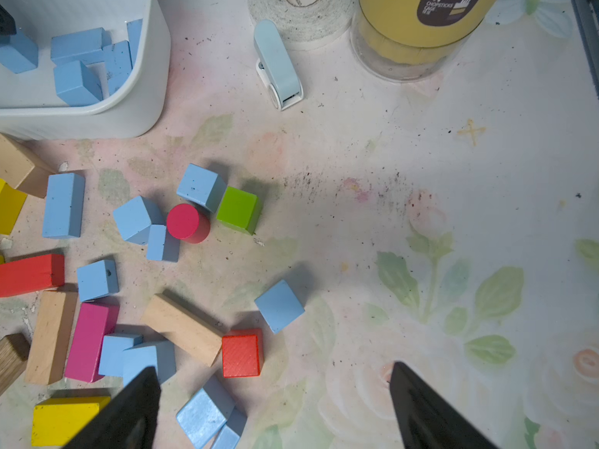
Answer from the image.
Q: Suppose the bare-wood block seen at (2, 365) is centered in the frame; which way should the camera turn to center the red cylinder seen at (189, 225) instead, right or left?
A: right
Q: Printed on a clear overhead transparency and flipped over, which side of the red cylinder seen at (189, 225) would the bare-wood block seen at (2, 365) show up on, right or left?
A: right
